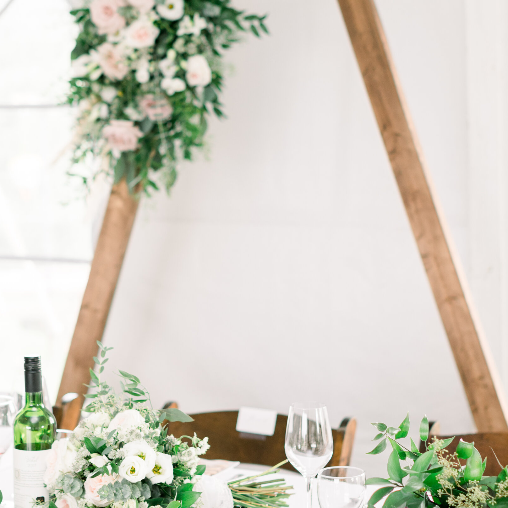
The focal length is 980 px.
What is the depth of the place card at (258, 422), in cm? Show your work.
Opposite edges: (237, 419), (275, 424)
Actual size ≈ 8.6 cm
Apparent size = √((275 − 237)² + (424 − 419)²) = 38 px
Distance = focal length × actual size / apparent size = 980 × 8.6 / 38 = 221.8 cm
